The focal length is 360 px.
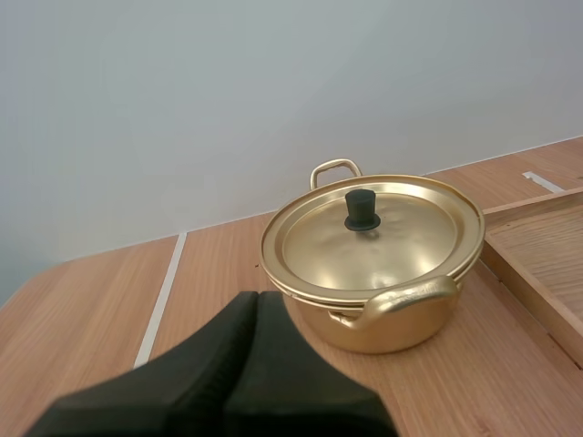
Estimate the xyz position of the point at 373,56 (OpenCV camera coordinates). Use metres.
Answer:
(0.085, -0.183, 0.402)

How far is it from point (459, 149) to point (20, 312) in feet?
1.927

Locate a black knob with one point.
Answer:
(362, 209)

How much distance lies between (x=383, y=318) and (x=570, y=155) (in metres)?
0.420

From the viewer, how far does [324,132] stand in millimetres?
444

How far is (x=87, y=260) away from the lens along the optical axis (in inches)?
19.30

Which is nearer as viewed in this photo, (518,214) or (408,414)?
(408,414)

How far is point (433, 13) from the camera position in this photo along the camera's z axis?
0.384 meters

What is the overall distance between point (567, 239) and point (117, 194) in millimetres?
497

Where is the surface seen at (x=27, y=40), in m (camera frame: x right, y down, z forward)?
(-0.275, -0.180, 0.357)

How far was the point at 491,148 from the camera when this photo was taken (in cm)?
48.1

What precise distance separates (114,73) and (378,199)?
31.3cm

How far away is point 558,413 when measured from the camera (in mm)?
201

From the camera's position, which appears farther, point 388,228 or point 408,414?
point 388,228

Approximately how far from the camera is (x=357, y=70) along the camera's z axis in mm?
408

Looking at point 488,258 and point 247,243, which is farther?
point 247,243

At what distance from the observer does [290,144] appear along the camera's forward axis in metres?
0.447

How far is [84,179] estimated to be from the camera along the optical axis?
0.443 m
